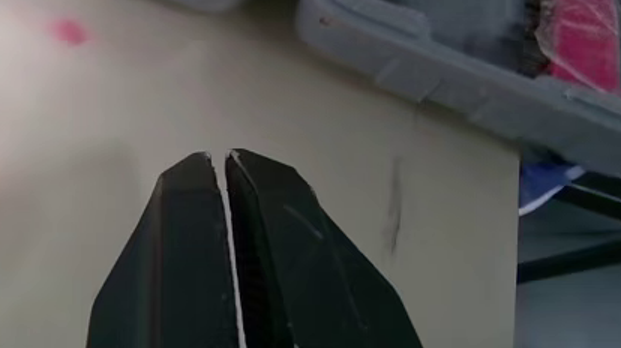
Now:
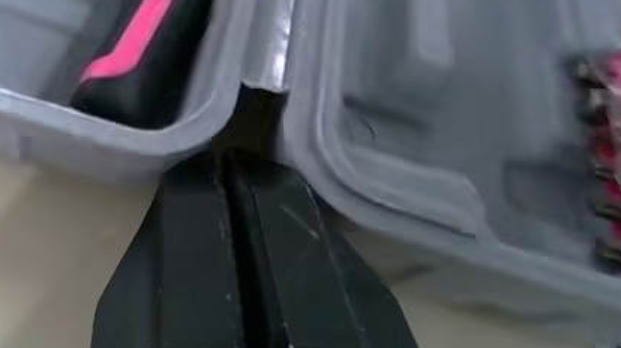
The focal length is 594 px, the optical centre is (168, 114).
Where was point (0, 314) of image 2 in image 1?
[127, 76]
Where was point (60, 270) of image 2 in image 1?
[164, 59]
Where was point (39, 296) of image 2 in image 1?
[150, 70]
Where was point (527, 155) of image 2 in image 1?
[482, 26]
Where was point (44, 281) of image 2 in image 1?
[154, 63]
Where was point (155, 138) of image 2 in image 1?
out of view
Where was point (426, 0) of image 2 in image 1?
out of view
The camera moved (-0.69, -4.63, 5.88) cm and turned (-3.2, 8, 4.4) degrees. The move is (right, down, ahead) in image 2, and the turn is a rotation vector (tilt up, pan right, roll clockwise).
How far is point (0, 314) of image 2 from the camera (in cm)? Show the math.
In image 1: (127, 76)
Lens distortion: small
Without the rotation = (127, 76) rotated by (3.2, -8, -4.4) degrees = (38, 48)
Disparity in y = 48 - 314 = -266 px
Pixels from centre = 48 - 114 = -66 px
Depth = (focal length * move down - pixels from centre * move ahead) / disparity = (594 * (-4.63) - (-66) * 5.88) / (-266) = (-2750.22 - (-388.08)) / (-266) = -2362.14 / (-266) = 8.9 cm
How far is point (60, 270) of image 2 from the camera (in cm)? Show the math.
In image 1: (164, 59)
Lens distortion: small
Without the rotation = (164, 59) rotated by (3.2, -8, -4.4) degrees = (75, 28)
Disparity in y = 28 - 270 = -242 px
Pixels from centre = 28 - 114 = -86 px
Depth = (focal length * move down - pixels from centre * move ahead) / disparity = (594 * (-4.63) - (-86) * 5.88) / (-242) = (-2750.22 - (-505.68)) / (-242) = -2244.54 / (-242) = 9.3 cm
